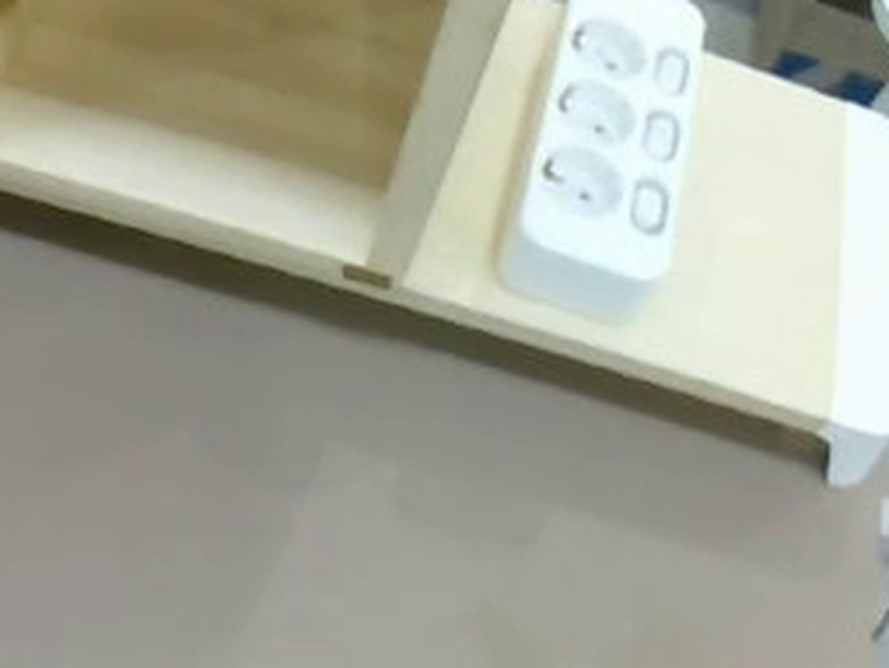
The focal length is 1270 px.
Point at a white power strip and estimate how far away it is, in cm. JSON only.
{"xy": [596, 204], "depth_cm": 53.5}
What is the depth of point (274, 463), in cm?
56.1
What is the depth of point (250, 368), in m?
0.577
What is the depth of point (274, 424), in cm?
56.8
